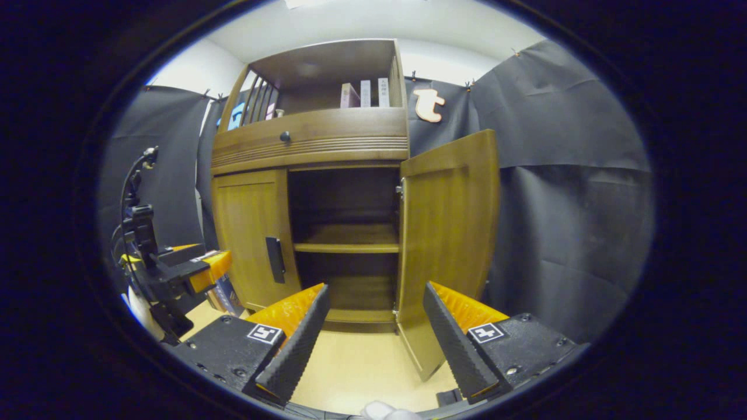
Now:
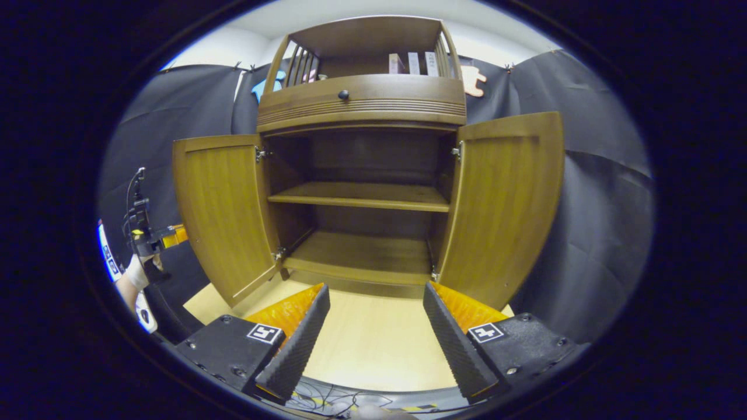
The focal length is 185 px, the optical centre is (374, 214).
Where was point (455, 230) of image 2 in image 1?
[405, 268]
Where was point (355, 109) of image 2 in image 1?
[297, 151]
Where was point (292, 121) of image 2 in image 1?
[242, 164]
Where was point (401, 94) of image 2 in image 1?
[343, 132]
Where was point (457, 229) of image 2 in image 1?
[407, 267]
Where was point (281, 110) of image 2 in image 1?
[231, 153]
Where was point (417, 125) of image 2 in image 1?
[357, 164]
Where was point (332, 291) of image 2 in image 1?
hidden
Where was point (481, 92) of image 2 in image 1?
[438, 117]
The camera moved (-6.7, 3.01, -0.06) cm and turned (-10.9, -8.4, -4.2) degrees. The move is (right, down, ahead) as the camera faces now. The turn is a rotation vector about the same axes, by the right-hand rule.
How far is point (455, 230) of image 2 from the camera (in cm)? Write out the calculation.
Match in image 1: (405, 268)
Lens distortion: too large to triangulate
Estimated depth: about 41.1 cm
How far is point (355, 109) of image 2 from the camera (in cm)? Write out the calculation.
Match in image 1: (297, 151)
Lens distortion: too large to triangulate
Estimated depth: about 37.5 cm
